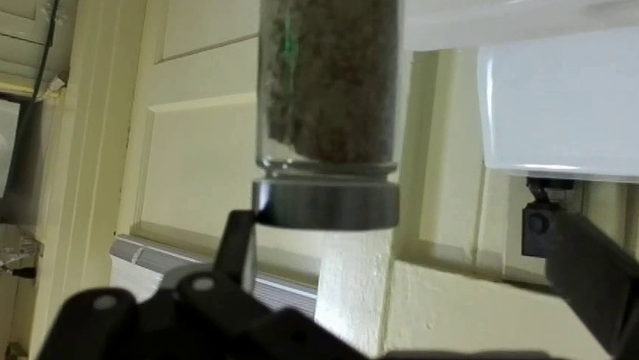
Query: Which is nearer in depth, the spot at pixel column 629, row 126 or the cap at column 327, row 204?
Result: Closer: the cap at column 327, row 204
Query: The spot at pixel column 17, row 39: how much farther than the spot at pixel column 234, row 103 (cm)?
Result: That's about 29.9 cm.
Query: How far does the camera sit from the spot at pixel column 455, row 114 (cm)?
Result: It's 43.8 cm away.
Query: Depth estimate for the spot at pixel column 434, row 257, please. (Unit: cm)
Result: It's 44.2 cm away.
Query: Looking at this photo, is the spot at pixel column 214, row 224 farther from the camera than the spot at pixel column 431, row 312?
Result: Yes
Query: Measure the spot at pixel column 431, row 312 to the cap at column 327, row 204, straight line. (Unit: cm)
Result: It's about 30.5 cm.
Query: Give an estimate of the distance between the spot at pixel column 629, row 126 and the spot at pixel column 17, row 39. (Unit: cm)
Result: About 130.6 cm.
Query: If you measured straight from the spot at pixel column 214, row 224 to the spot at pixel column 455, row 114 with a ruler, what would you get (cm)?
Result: They're about 59.1 cm apart.
